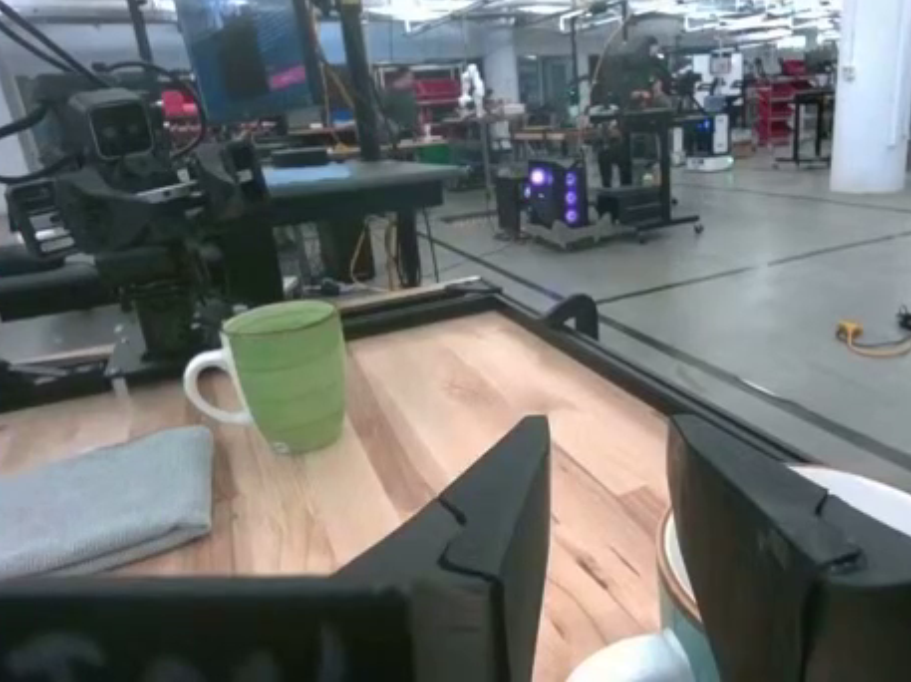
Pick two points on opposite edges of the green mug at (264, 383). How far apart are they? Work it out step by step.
Actual size: about 10.0 cm
Edges: (264, 308), (264, 435)
Size in pixels = 435 - 308 = 127 px
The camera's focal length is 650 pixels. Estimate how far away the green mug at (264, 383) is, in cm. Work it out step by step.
Distance = focal length * actual size / size in pixels = 650 * 10.0 / 127 = 51.2 cm
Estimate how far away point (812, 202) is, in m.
5.611
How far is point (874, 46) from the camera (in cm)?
500.3
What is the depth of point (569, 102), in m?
5.221
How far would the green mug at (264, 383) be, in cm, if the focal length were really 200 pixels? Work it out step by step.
Distance = focal length * actual size / size in pixels = 200 * 10.0 / 127 = 15.7 cm
